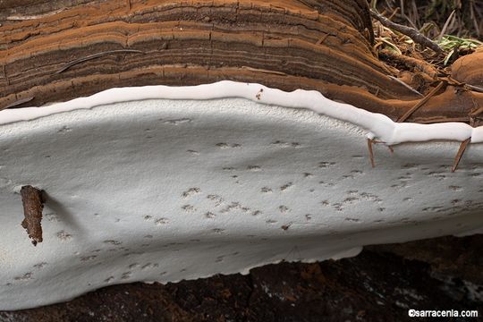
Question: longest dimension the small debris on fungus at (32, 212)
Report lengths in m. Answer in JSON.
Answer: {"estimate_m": 0.027}

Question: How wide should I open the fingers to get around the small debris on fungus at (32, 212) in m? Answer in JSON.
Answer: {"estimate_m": 0.008}

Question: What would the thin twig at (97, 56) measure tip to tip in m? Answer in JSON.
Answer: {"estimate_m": 0.035}

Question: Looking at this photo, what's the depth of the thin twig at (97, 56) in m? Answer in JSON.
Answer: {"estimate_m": 0.355}

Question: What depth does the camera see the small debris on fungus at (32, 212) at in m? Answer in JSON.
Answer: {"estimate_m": 0.403}

